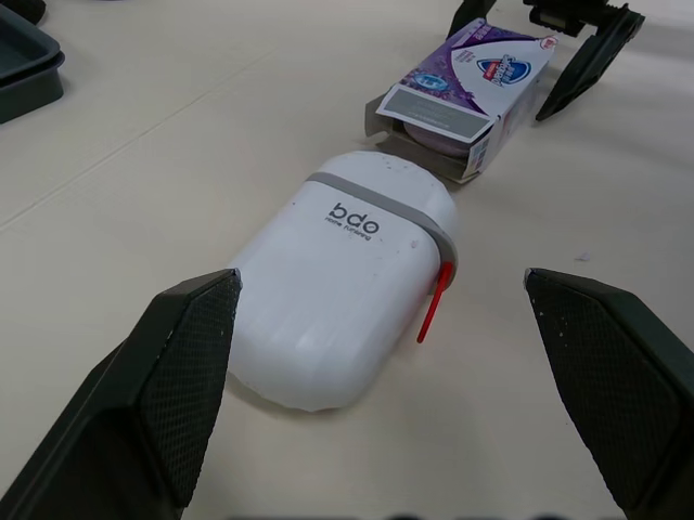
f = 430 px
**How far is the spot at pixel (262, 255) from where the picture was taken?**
16.3 centimeters.

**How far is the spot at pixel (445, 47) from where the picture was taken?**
27.0 centimeters.

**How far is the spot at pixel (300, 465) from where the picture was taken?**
13.7 centimeters.

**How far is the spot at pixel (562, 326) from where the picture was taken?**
8.7 centimeters.

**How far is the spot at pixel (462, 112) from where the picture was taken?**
22.9 centimeters.

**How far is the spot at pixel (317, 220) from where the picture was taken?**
17.3 centimeters.

